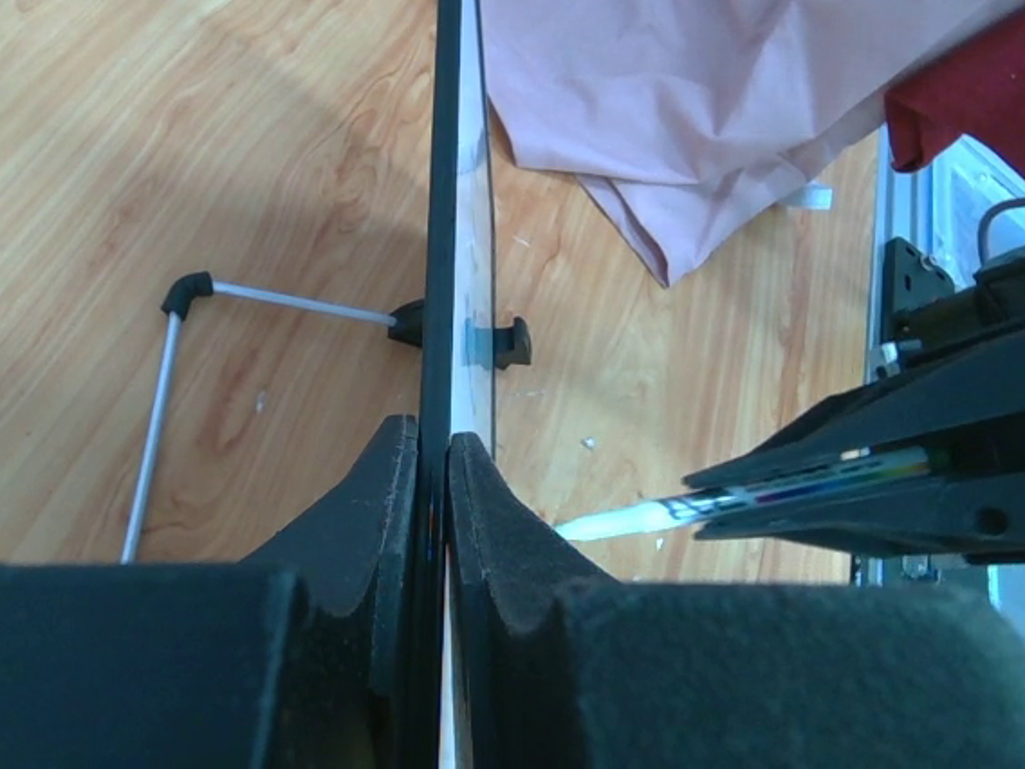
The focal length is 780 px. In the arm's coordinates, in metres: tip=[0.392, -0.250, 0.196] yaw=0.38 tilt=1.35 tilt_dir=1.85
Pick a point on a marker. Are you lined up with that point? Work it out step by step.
Marker: at (863, 470)
Where the gripper would land if it went straight down: (238, 579)
Offset right in the picture ≈ 0.159 m
Offset up in the picture ≈ 0.025 m
Picture right, in the arm's axes = (cos(yaw), sin(yaw)) = (cos(0.38), sin(0.38)) = (0.929, 0.371)
Picture up, in the arm's axes = (-sin(yaw), cos(yaw)) = (-0.371, 0.929)
Move = offset right × picture right + offset up × picture up = 0.159 × (0.929, 0.371) + 0.025 × (-0.371, 0.929) = (0.138, 0.082) m
Goal = tip + move = (0.392, -0.250) + (0.138, 0.082) = (0.530, -0.168) m
Distance to move = √(0.138² + 0.082²) = 0.161 m
Lined up (within 0.02 m)? 0.161 ≥ 0.02, so no
